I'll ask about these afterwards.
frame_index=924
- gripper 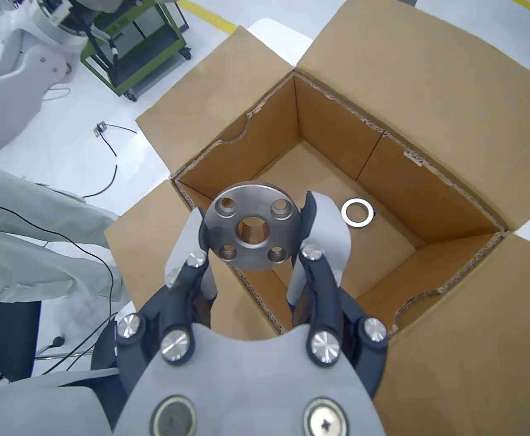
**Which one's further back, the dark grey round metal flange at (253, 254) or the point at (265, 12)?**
The point at (265, 12).

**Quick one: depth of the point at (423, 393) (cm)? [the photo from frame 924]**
13.6 cm.

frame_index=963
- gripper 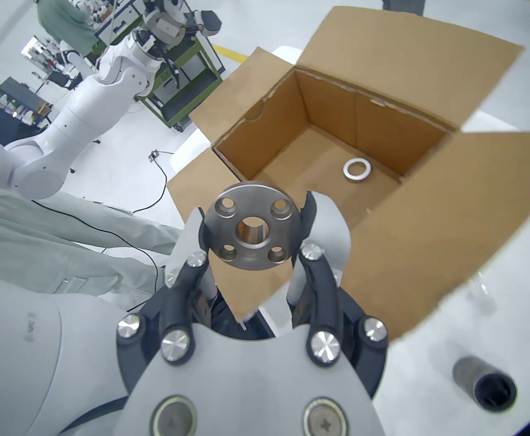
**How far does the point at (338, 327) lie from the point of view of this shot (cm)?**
6.4 cm.

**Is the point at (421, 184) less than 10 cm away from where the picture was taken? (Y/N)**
N.

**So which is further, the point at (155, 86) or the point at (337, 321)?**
The point at (155, 86).

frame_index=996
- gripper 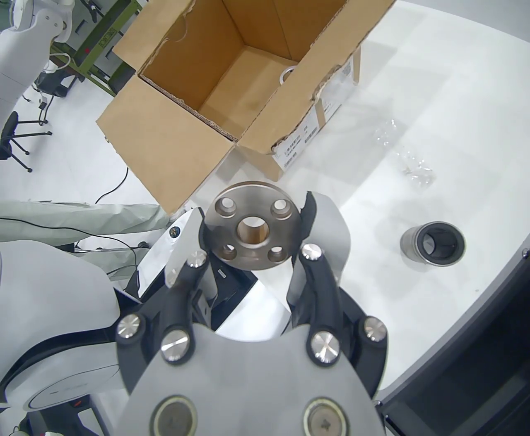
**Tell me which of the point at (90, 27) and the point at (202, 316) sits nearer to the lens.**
The point at (202, 316).

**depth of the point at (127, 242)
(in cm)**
137.4 cm.

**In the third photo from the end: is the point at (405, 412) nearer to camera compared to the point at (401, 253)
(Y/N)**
Y.

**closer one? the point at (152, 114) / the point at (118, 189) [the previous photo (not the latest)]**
The point at (118, 189).

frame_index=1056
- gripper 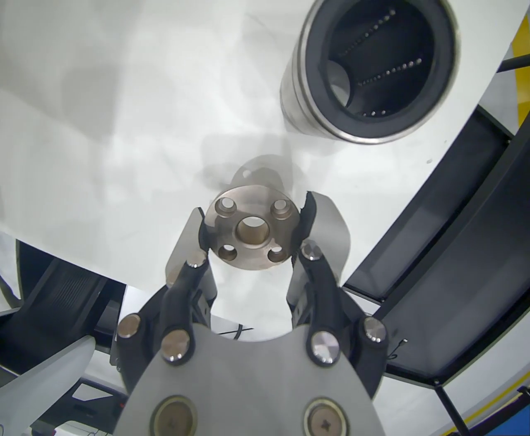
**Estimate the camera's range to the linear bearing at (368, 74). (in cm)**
9.1 cm.

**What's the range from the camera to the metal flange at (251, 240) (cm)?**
11.5 cm.

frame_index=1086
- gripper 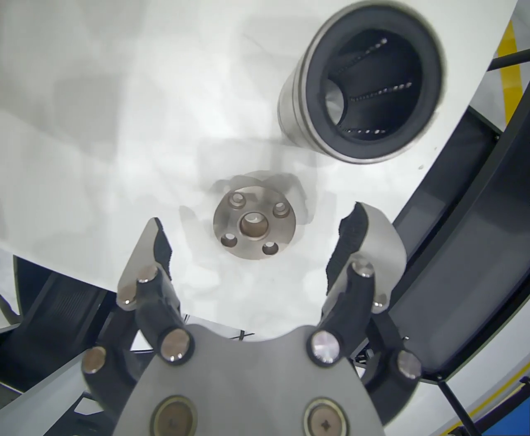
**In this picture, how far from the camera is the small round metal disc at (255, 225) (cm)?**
12.9 cm.

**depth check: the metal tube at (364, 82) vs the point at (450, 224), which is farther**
The point at (450, 224).

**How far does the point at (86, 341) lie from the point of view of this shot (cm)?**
48.3 cm.

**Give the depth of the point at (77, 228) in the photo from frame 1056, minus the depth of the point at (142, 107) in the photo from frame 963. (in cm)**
-221.6 cm.

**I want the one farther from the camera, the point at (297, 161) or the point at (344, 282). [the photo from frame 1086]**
The point at (297, 161).

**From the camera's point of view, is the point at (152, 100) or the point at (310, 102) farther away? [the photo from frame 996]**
The point at (152, 100).

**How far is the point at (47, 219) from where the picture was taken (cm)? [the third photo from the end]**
58.9 cm.

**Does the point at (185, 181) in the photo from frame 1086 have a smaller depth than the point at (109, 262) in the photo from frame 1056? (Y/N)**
Y.

